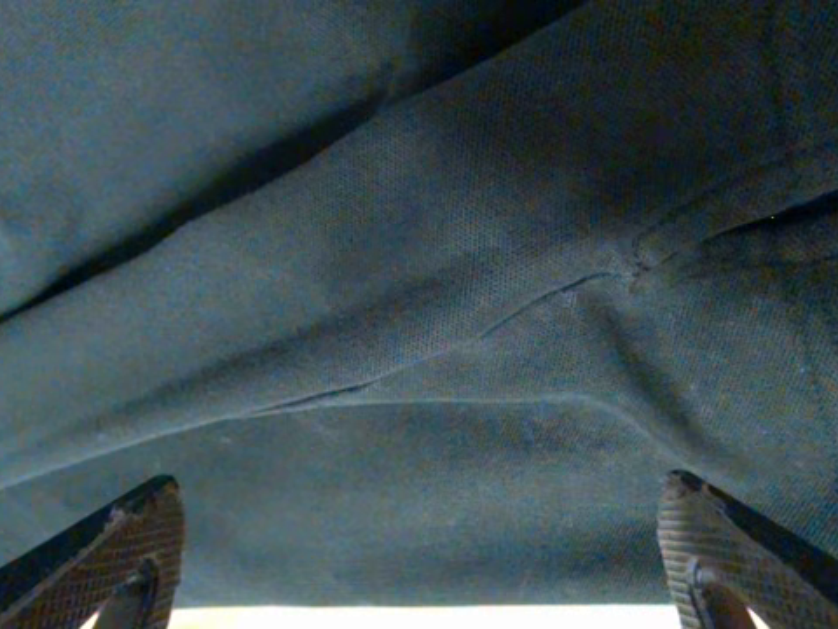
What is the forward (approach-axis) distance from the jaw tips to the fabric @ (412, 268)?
~0.058 m.
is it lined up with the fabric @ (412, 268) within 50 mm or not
Yes.
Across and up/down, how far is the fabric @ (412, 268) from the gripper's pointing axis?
Left by 0.001 m / up by 0.023 m.
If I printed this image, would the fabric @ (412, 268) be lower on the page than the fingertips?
No.
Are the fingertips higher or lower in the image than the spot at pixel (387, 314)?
Lower.
